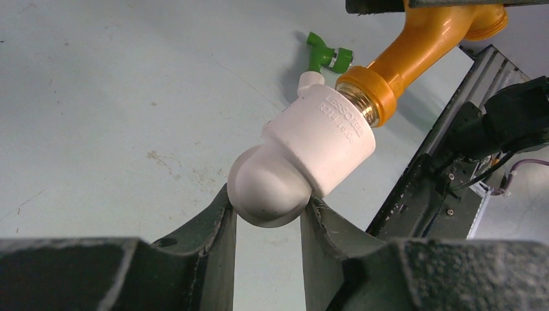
- For a 2 centimeters opening, is the white elbow fitting narrow enough?
= no
- Work out how long the white elbow fitting is. Answer in centimeters. Number only.
= 6.1
- How far away does the orange faucet at x=372, y=84 sit from the point where this was shot (centimeters)? Number only.
= 10.9
- How far is it from the white elbow fitting at x=319, y=138 over to the orange faucet at x=372, y=84 (centimeters)? Number only.
= 3.2
- The green faucet at x=334, y=58 vs the white elbow fitting, which is nearer the lens?
= white elbow fitting
